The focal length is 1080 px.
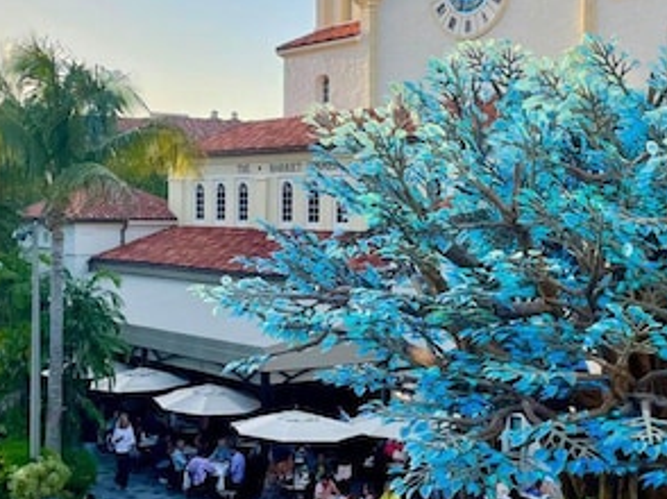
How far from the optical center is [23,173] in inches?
844

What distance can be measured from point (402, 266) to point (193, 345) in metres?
16.3

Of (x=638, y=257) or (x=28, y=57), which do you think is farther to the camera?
(x=28, y=57)

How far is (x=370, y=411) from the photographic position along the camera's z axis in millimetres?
11035

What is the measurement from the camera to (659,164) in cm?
938

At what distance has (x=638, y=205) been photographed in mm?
9561

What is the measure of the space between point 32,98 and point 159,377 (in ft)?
28.1

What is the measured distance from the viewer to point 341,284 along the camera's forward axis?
11.9m

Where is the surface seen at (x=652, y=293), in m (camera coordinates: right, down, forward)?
(2.75, 0.38, 9.59)

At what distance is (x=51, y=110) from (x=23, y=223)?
1449 centimetres

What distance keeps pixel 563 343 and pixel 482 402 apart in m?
1.49

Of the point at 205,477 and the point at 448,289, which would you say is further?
the point at 205,477

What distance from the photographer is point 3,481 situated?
19880 mm

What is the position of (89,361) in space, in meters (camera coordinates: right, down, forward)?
(-5.32, 2.45, 23.36)

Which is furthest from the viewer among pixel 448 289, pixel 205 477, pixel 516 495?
pixel 205 477

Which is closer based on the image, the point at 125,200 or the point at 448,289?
the point at 448,289

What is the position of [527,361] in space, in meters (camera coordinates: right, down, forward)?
(1.80, 1.05, 10.27)

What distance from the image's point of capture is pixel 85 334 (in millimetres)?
23407

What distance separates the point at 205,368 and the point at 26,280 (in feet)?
16.3

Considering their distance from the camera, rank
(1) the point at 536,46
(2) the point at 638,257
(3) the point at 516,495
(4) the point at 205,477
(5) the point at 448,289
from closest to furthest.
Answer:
(2) the point at 638,257 → (5) the point at 448,289 → (3) the point at 516,495 → (4) the point at 205,477 → (1) the point at 536,46

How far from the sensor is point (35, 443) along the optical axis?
2045 cm

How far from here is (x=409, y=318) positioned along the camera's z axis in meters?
10.9

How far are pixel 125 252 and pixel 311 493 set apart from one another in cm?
1632
